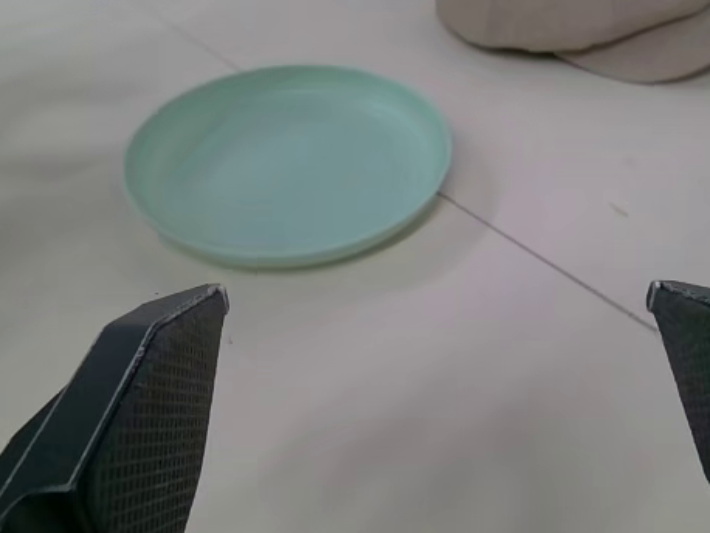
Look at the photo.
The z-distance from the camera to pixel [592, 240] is 13.2in.
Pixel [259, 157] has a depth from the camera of 15.5in.
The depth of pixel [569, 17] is 18.5in.
